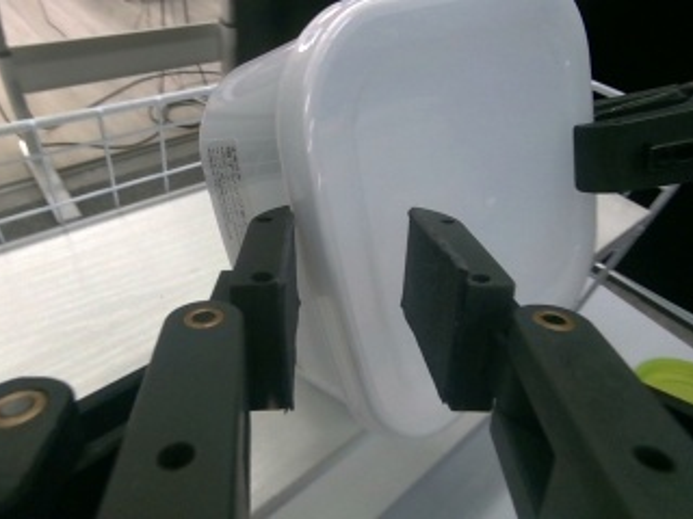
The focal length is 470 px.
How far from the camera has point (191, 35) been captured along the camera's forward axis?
1407 millimetres

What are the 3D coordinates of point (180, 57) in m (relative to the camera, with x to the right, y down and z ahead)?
(-0.521, -0.635, 1.442)

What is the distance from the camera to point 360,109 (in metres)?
0.119

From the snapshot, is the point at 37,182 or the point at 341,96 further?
the point at 37,182

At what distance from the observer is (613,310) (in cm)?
52.4

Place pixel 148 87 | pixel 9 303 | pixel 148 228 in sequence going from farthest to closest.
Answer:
pixel 148 87, pixel 148 228, pixel 9 303

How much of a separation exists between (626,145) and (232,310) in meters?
0.144

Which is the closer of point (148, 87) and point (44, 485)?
point (44, 485)

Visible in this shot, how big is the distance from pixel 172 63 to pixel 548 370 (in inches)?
64.06

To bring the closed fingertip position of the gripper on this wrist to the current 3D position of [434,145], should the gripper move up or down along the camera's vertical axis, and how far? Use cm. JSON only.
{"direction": "up", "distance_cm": 3.7}

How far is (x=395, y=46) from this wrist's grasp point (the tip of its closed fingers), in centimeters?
5.8

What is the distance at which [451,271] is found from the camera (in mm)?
84

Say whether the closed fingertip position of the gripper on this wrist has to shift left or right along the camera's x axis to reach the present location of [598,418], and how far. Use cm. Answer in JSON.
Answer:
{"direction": "right", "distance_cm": 2.6}

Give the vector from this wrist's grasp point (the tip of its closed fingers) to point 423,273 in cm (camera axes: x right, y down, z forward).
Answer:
(1.2, 0.1, -1.5)

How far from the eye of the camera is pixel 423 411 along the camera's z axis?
14.7 centimetres

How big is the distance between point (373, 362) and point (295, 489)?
53 millimetres

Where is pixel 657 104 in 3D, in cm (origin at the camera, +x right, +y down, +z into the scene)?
(10.4, -5.2, 16.2)

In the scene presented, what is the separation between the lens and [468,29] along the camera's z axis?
0.448 ft

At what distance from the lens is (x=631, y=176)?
16.0 centimetres

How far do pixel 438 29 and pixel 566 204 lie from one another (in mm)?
93

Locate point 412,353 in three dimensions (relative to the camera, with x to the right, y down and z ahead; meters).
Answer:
(0.019, 0.028, 0.141)

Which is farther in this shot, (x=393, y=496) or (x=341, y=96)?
(x=393, y=496)

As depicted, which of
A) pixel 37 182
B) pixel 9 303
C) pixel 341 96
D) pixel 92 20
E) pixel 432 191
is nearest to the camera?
pixel 341 96

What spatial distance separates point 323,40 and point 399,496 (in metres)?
0.311

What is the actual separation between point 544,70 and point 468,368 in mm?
123

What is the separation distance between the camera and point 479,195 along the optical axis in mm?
166

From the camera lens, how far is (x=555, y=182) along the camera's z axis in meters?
0.181
